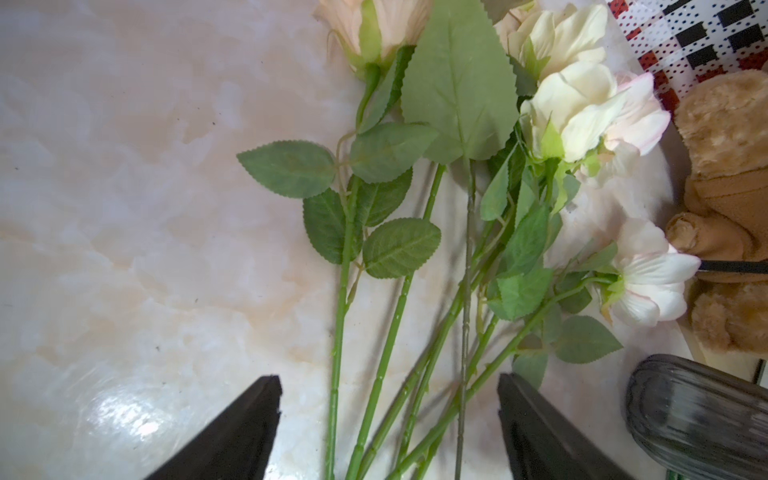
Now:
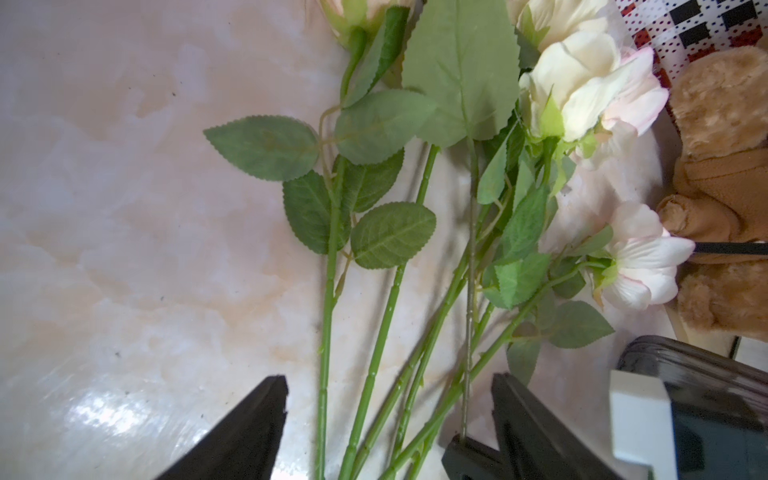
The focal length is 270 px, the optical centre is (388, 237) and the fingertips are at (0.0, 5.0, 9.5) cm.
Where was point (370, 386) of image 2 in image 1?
[378, 389]
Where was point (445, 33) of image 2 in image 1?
[441, 64]
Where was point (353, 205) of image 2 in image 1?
[365, 220]
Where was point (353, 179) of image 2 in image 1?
[366, 196]
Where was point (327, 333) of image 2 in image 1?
[339, 337]
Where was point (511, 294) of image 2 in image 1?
[513, 306]
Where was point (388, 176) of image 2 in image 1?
[397, 194]
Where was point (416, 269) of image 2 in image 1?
[423, 280]
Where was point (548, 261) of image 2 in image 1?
[552, 275]
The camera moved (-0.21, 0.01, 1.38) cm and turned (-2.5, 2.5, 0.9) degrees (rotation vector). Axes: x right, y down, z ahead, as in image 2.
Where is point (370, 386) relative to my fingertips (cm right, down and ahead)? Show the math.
Same point in image 1: (378, 389)
Lens distortion: small
With the camera's turn undone = (378, 389) rotated by (2.5, -2.5, -0.9) degrees = (369, 374)
Disparity in y = 374 - 386 = -12 px
Pixels from centre = 374 - 237 = 137 px
Depth = (focal length * move down - pixels from centre * move ahead) / disparity = (270 * 0.01 - 137 * 1.38) / (-12) = (2.7 - 189.06) / (-12) = -186.36 / (-12) = 15.5 cm
Right of the camera: about -1.0 cm
Down from the camera: about 8.0 cm
From the fingertips = (right, down, depth) - fingertips = (-1.0, 8.0, 15.5) - (0.0, 5.0, 9.5) = (-1.0, 3.0, 6.0) cm
Would the fingertips close on that exact spot? no
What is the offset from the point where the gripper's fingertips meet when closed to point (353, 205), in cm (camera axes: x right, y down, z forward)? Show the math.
Same point in image 1: (365, 220)
Lens distortion: small
With the camera's turn undone = (365, 220) rotated by (2.5, -2.5, -0.9) degrees = (353, 208)
Disparity in y = 208 - 205 = 3 px, too small to triangulate
Depth: about 15.4 cm
Right of the camera = (x - centre x) * depth / focal length = (353 - 388) * 15.4 / 270 = -2.0 cm
Down from the camera = (y - centre y) * depth / focal length = (205 - 237) * 15.4 / 270 = -1.8 cm
From the fingertips = (right, down, depth) - fingertips = (-2.0, -1.8, 15.4) - (0.0, 5.0, 9.5) = (-2.0, -6.8, 5.9) cm
Would the fingertips close on that exact spot? no
